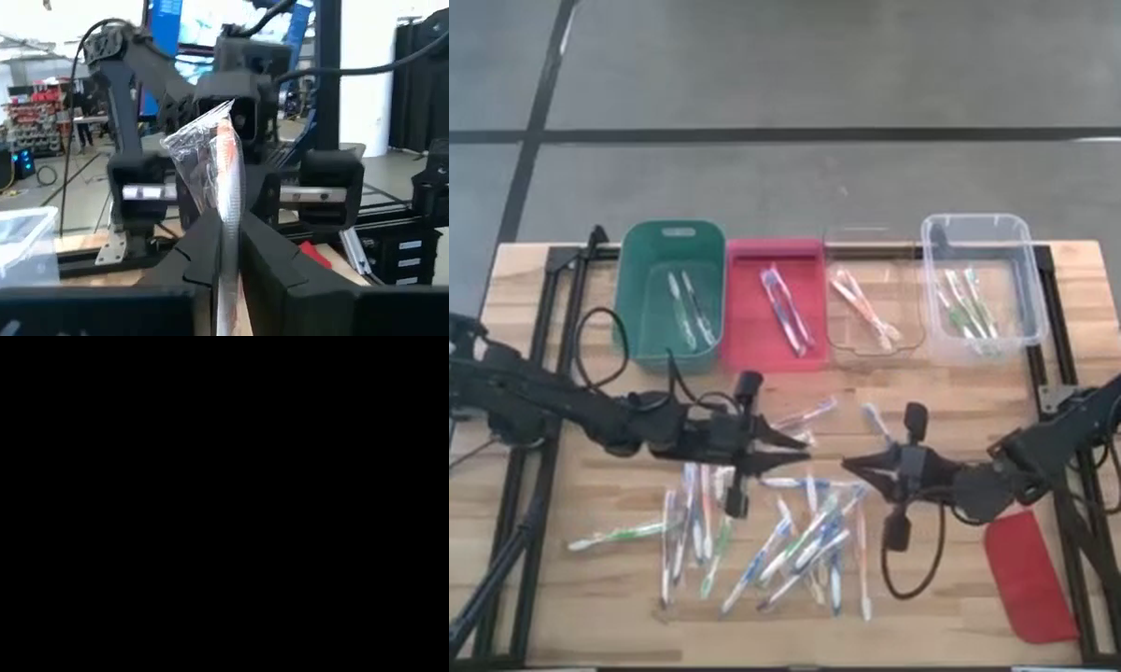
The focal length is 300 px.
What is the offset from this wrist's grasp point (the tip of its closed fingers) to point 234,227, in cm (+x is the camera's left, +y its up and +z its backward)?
(-0.2, 0.1, 1.0)

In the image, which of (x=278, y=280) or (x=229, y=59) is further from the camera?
(x=229, y=59)

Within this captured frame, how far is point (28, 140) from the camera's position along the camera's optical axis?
4.585 metres

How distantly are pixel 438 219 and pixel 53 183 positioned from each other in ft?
14.189

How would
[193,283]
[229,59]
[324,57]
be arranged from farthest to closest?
[324,57] > [229,59] > [193,283]

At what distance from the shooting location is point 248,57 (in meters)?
0.265

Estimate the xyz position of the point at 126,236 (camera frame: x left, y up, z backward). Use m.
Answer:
(0.205, -0.142, -0.610)

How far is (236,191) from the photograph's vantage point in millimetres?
104

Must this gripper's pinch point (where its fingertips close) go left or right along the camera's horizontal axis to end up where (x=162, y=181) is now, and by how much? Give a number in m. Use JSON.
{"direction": "left", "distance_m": 0.054}

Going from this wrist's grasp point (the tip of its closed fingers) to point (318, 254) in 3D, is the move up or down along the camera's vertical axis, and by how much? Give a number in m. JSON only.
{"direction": "down", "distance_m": 0.137}

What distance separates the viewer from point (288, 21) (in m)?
1.085

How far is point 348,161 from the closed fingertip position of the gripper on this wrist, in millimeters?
148

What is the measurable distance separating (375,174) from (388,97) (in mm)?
1059

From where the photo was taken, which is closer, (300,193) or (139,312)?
(139,312)

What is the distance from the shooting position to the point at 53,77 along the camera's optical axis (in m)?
4.717

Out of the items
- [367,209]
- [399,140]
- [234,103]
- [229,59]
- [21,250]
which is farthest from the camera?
[399,140]

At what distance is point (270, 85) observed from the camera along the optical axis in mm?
222

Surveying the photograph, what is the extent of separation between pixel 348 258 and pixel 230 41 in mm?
437

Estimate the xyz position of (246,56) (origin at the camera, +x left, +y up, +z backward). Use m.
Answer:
(-0.018, 0.097, -0.265)

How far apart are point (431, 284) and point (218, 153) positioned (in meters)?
0.752

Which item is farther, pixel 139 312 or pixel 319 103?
pixel 319 103

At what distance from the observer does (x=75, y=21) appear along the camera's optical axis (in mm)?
4512

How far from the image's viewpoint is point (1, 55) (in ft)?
14.177

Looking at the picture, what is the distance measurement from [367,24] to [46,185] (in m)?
4.452

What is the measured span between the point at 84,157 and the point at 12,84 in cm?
158.3

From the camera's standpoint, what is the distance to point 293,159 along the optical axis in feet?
1.837

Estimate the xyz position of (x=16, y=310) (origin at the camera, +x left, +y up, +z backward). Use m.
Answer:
(0.025, -0.017, -0.034)
